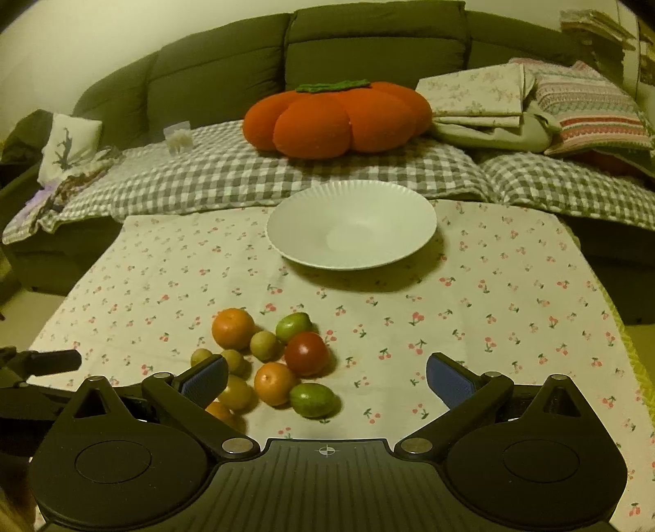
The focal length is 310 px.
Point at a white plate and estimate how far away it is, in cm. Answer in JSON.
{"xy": [351, 223], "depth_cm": 42.3}
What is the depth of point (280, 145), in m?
0.453
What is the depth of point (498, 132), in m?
0.491
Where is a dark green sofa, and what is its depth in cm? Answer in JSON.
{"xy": [369, 49], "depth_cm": 73.2}
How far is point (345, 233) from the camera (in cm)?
40.8
